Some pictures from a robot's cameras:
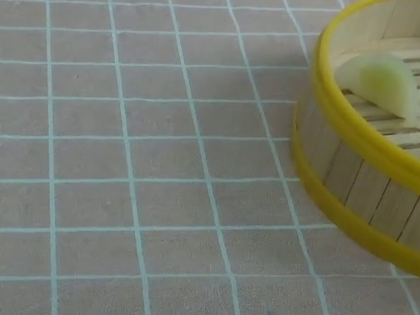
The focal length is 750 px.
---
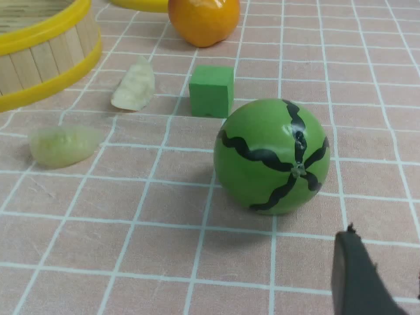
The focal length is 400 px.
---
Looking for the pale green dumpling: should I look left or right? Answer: Left
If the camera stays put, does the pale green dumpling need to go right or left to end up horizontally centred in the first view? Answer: Left
